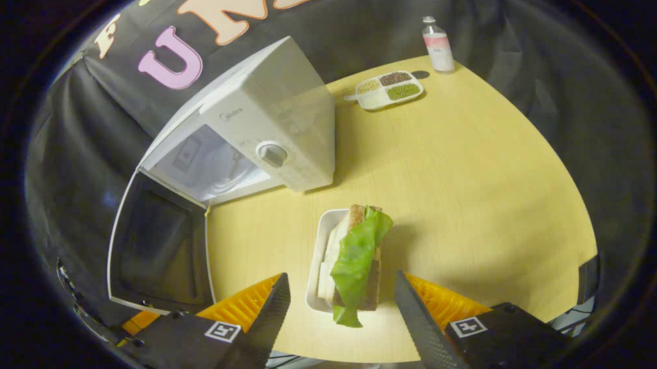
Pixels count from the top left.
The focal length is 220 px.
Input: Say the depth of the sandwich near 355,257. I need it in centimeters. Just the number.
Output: 15.2
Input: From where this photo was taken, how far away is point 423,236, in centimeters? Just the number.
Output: 24.3
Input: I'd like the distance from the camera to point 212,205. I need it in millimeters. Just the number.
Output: 552
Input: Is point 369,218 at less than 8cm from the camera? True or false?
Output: false
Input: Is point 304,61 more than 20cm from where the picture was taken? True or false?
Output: true
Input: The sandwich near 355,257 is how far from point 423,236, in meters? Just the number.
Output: 0.137
